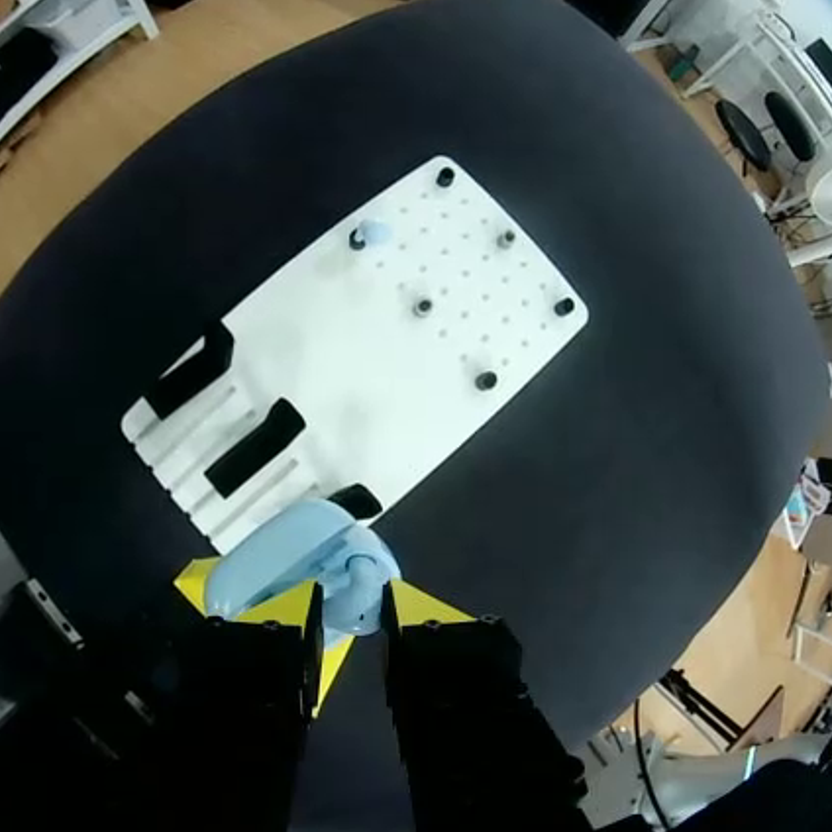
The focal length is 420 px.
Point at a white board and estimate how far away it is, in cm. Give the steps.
Position in the image: (381, 377)
Endpoints: (272, 277), (436, 465)
Apparent size = √((436 − 272)² + (465 − 277)²) = 249 px
Actual size ≈ 15.8 cm
Distance = focal length × actual size / apparent size = 420 × 15.8 / 249 = 26.7 cm
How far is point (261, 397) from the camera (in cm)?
24.9
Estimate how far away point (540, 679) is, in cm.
27.1
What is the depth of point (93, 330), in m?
0.247
